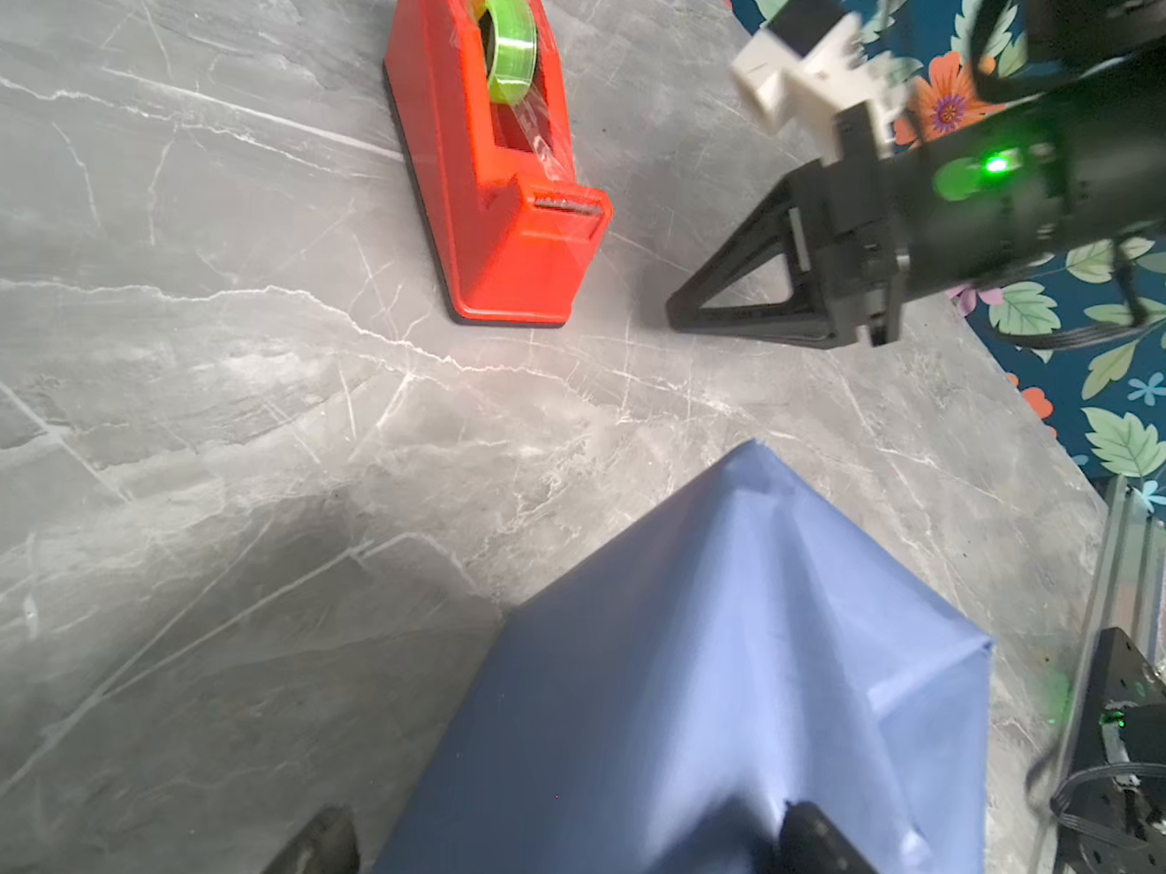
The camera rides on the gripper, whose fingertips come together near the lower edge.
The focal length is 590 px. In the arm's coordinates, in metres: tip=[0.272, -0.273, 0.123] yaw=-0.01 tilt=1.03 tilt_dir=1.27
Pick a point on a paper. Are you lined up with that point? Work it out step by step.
Paper: pixel (682, 746)
Where the gripper would land, going straight down: (565, 843)
Offset right in the picture ≈ 0.013 m
Offset up in the picture ≈ 0.012 m
Picture right, in the arm's axes = (cos(yaw), sin(yaw)) = (cos(-0.01), sin(-0.01)) = (1.000, -0.010)
Picture up, in the arm's axes = (-sin(yaw), cos(yaw)) = (0.010, 1.000)
Move = offset right × picture right + offset up × picture up = 0.013 × (1.000, -0.010) + 0.012 × (0.010, 1.000) = (0.013, 0.012) m
Goal = tip + move = (0.272, -0.273) + (0.013, 0.012) = (0.285, -0.261) m
Length of the move = √(0.013² + 0.012²) = 0.018 m
Lined up (within 0.02 m)? 0.018 < 0.02, so yes
